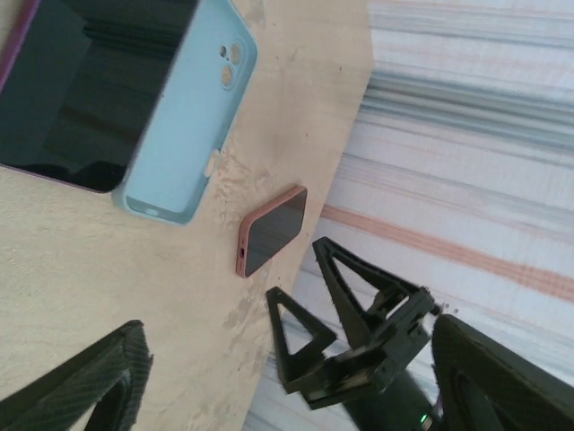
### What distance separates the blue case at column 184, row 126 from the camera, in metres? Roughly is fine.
Close to 0.23 metres.

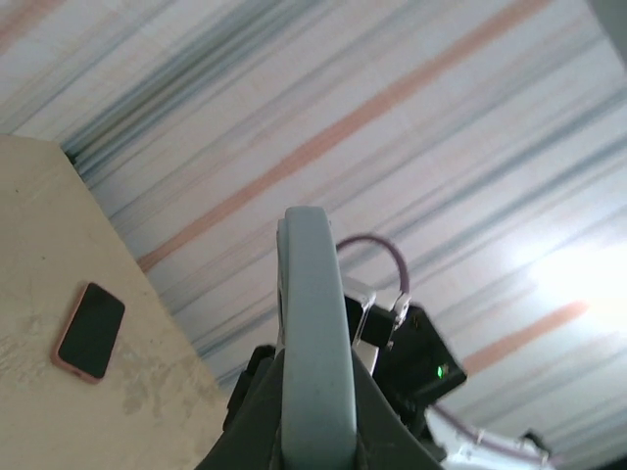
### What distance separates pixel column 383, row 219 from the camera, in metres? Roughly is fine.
Close to 0.74 metres.

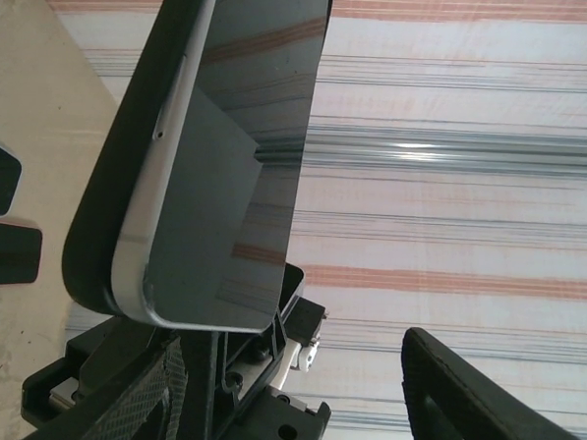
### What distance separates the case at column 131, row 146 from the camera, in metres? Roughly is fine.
Close to 0.07 metres.

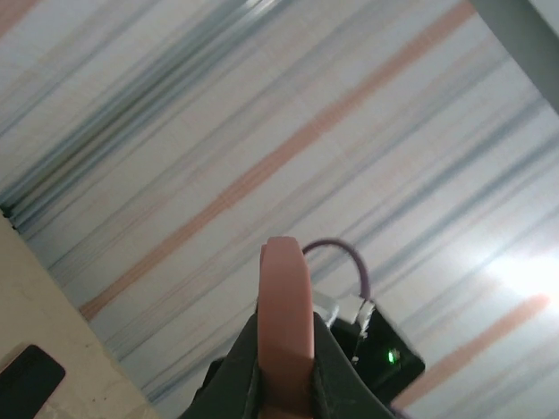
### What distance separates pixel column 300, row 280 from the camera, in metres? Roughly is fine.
Close to 0.08 metres.

